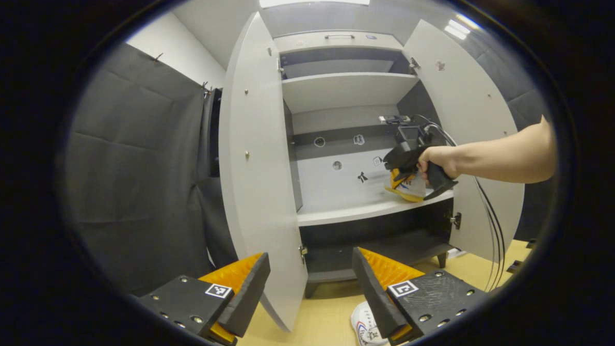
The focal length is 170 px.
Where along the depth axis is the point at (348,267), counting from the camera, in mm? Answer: Approx. 395 mm.
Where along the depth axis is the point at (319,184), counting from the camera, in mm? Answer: Approx. 637 mm.
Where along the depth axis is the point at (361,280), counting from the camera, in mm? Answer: Approx. 100 mm.
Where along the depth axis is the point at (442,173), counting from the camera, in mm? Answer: Approx. 235 mm.
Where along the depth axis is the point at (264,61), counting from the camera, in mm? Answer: Approx. 280 mm.
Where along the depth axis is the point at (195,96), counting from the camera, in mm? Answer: Approx. 965 mm.
